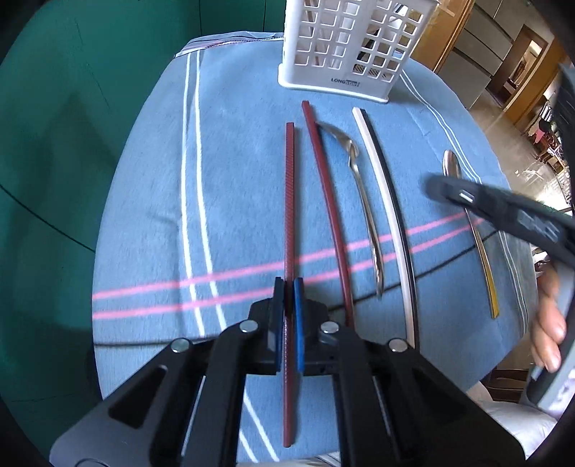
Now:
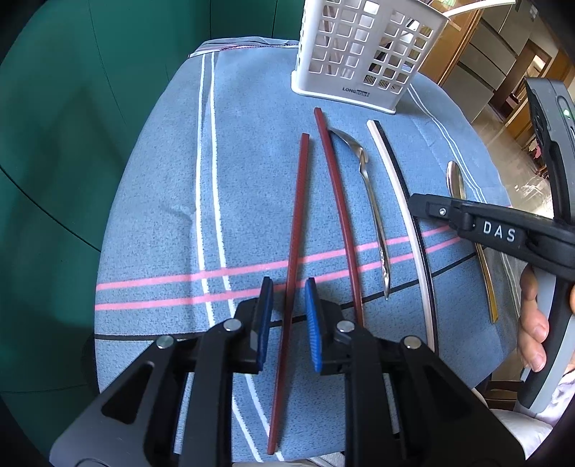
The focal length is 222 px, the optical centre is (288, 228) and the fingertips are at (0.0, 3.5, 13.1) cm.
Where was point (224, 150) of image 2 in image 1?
[208, 152]
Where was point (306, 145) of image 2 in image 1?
[294, 140]
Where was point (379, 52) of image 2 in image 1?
[367, 40]
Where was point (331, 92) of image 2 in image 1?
[319, 84]
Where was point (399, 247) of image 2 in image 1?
[392, 244]
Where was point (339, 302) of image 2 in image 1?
[329, 303]
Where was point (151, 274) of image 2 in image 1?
[141, 282]
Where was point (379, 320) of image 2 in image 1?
[371, 321]
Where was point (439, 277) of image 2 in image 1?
[435, 274]
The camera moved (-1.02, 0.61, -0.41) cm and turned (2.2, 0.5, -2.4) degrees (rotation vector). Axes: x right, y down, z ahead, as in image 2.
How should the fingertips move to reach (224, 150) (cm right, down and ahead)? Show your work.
In image 1: (208, 152)
Lens distortion: too large to triangulate
Depth by eye: about 17.0 cm
Right of the camera: about -5.3 cm
Down from the camera: about -6.5 cm
Offset = (right, down, depth) - fingertips = (-5.3, -6.5, 17.0) - (0.0, 3.5, 13.1) = (-5.3, -10.0, 3.9) cm
Between the fingers? no
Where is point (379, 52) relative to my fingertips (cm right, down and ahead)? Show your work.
In image 1: (367, 40)
Lens distortion: too large to triangulate
Depth by eye: about 15.9 cm
Right of the camera: about 9.4 cm
Down from the camera: about -18.2 cm
Offset = (right, down, depth) - fingertips = (9.4, -18.2, 15.9) - (0.0, 3.5, 13.1) = (9.4, -21.7, 2.8) cm
Between the fingers? no
